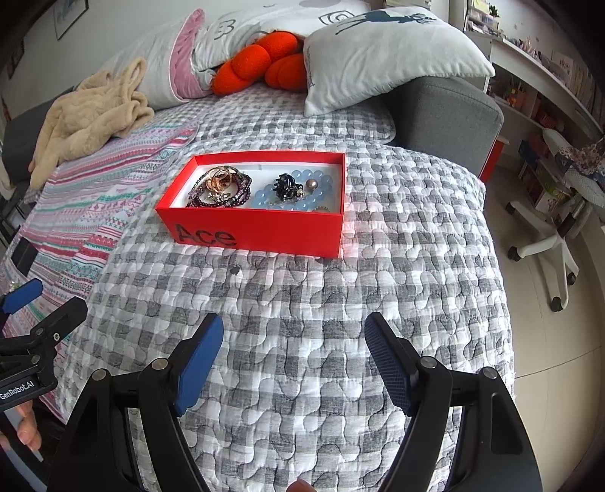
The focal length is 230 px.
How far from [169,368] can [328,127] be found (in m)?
0.454

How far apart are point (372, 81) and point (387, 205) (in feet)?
0.872

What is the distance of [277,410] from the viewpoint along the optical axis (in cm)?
14.3

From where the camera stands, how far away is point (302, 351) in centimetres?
17.0

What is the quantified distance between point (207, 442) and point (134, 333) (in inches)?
4.92

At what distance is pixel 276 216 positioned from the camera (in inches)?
7.13

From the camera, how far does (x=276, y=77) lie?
1.767ft

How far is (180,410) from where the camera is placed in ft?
0.182

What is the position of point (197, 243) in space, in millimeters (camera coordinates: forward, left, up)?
(238, 107, 13)

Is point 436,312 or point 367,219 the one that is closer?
point 436,312

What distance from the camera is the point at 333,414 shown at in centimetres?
13.9

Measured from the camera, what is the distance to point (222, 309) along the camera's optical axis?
0.195m

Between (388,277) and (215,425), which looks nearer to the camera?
(215,425)

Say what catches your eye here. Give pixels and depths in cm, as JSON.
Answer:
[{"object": "black clip", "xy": [291, 191], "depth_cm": 20.4}, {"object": "red box", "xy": [261, 231], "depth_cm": 20.2}, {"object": "grey checked quilt", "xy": [303, 303], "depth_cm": 19.4}]

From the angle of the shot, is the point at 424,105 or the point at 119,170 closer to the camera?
the point at 424,105

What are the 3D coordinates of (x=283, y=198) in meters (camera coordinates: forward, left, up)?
(0.207, 0.011, 0.052)

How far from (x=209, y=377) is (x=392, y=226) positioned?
9.03 inches

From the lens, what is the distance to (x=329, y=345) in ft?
0.559
